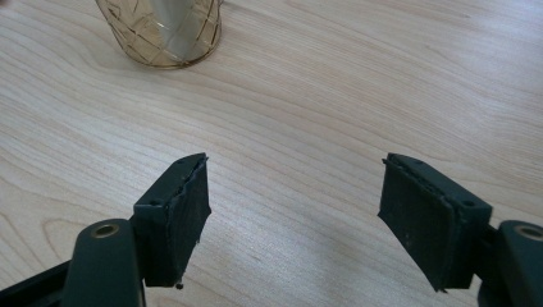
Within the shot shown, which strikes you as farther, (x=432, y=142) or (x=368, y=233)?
(x=432, y=142)

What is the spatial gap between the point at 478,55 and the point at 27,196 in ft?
0.971

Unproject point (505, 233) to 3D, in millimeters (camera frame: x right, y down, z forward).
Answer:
(53, 18, 62)

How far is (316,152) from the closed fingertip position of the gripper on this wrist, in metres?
0.046

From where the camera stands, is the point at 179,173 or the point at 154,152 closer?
the point at 179,173

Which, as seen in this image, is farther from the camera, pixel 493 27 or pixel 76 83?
pixel 493 27

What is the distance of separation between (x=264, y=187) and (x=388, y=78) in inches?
4.55

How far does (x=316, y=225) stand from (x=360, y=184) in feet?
0.108

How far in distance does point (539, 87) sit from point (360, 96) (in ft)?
0.409

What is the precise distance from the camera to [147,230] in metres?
0.064

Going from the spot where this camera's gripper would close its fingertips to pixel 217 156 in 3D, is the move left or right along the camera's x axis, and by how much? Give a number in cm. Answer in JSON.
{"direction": "left", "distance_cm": 3.8}

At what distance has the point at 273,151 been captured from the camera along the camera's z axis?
15.5 centimetres

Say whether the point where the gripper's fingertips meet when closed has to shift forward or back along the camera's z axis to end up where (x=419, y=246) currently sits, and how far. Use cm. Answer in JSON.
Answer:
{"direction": "back", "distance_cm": 3.2}

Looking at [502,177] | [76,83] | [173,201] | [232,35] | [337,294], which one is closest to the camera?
[173,201]

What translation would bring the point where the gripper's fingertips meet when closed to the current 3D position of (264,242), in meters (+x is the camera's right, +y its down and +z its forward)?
(-0.012, 0.035, 0.017)

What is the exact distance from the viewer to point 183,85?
0.587ft

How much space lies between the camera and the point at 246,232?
5.16 inches

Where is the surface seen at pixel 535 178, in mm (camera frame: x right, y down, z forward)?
(144, 14, 150)

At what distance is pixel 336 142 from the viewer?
15.9 cm

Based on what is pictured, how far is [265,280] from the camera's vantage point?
0.120m

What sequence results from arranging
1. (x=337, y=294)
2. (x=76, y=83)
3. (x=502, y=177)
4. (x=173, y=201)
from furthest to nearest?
(x=76, y=83) > (x=502, y=177) > (x=337, y=294) > (x=173, y=201)

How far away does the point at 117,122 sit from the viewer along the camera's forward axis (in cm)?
16.2

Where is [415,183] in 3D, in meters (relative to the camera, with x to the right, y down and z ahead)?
(0.042, 0.009, 0.080)

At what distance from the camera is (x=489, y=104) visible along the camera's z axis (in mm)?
178

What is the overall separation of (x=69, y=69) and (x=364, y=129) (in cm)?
19.4

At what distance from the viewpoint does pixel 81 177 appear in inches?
5.64

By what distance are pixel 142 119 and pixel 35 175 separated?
0.060m
